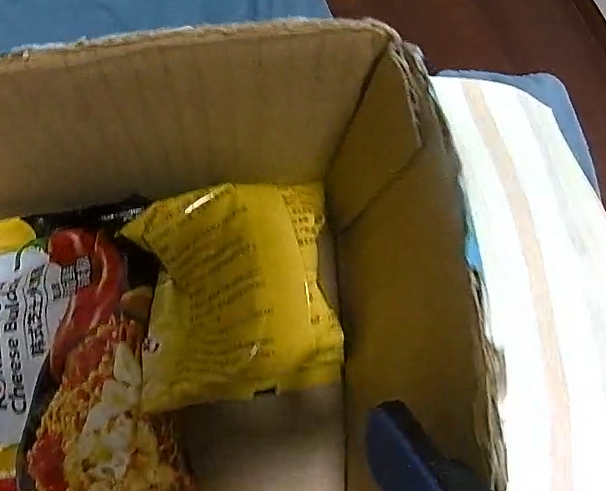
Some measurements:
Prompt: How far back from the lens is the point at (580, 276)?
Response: Estimated at 254 mm.

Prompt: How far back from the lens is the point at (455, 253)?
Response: Estimated at 120 mm.

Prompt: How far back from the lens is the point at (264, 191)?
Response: Estimated at 195 mm.

